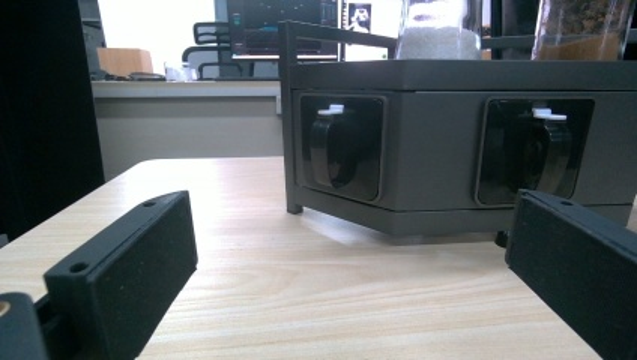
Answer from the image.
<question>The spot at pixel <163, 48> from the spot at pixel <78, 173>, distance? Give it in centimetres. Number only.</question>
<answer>185</answer>
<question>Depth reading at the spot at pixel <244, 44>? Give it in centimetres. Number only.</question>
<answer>186</answer>
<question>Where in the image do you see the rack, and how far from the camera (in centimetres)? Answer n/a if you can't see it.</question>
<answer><443, 150>, 18 centimeters</answer>
